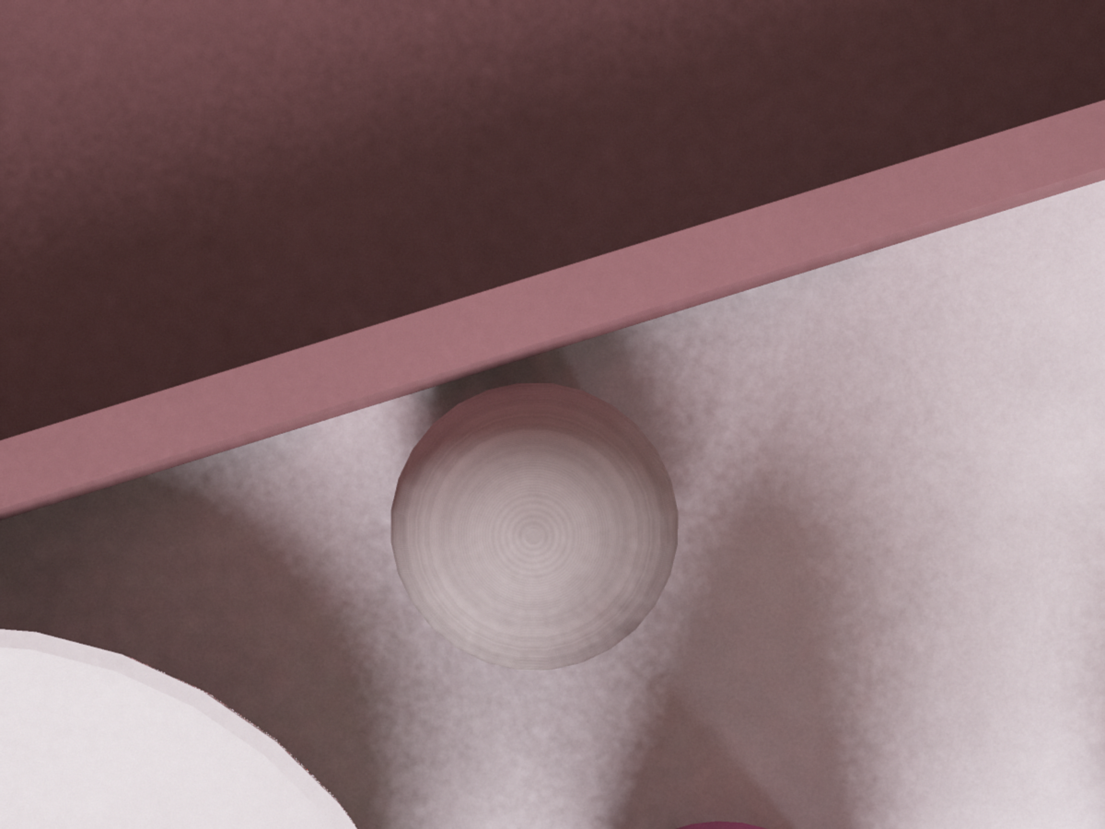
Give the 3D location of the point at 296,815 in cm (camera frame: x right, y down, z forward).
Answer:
(-4.7, 7.4, 33.4)

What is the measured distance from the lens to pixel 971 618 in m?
0.363

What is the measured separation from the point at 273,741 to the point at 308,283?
0.319ft

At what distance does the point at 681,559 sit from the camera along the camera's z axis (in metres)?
0.362

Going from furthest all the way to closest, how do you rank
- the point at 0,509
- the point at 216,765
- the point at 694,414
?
the point at 694,414 > the point at 216,765 > the point at 0,509

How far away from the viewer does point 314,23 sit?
0.358 metres

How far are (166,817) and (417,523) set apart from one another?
8.7 centimetres

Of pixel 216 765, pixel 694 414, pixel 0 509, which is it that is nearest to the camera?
pixel 0 509

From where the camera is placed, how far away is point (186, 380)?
1.178ft

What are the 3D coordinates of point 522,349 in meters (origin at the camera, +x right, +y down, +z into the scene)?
(-0.005, -0.011, 0.298)

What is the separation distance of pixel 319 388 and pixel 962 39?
15.5 centimetres

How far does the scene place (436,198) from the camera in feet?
1.177

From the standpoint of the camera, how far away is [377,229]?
0.359 meters

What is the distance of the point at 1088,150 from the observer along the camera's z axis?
28.7 centimetres

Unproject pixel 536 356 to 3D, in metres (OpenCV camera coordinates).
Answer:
(-0.003, -0.012, 0.362)

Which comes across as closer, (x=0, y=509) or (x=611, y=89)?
(x=0, y=509)

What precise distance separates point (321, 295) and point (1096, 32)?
162 millimetres

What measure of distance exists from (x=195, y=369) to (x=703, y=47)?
0.391 feet

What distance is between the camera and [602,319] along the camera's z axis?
28.7 cm

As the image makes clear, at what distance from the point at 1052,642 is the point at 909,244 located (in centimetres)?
8.5

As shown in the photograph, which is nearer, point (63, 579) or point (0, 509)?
point (0, 509)

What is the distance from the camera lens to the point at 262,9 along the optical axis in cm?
35.8
